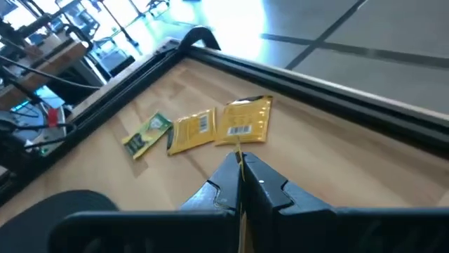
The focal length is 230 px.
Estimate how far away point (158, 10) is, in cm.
412.2
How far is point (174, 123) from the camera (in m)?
0.341
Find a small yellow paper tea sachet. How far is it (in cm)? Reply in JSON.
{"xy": [137, 143], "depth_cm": 34.7}
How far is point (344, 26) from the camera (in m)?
1.783
